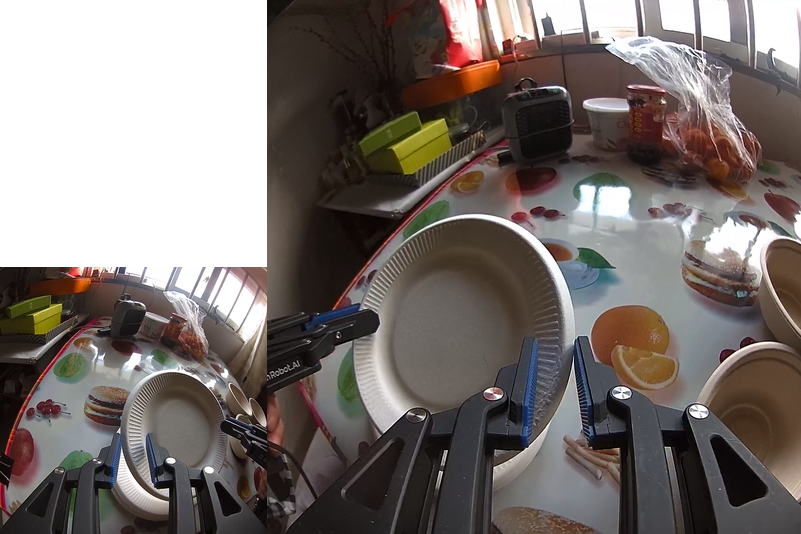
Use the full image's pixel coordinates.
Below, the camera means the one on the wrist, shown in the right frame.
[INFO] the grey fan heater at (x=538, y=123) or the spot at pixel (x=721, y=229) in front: the spot at pixel (x=721, y=229)
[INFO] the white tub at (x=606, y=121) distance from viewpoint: 0.386 m
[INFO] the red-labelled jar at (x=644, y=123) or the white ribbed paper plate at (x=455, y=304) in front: the white ribbed paper plate
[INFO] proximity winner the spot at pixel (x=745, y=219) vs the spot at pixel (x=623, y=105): the spot at pixel (x=745, y=219)
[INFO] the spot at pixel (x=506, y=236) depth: 0.162 m
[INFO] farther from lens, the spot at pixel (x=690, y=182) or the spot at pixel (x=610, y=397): the spot at pixel (x=690, y=182)
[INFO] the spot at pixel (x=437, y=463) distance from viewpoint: 0.061 m
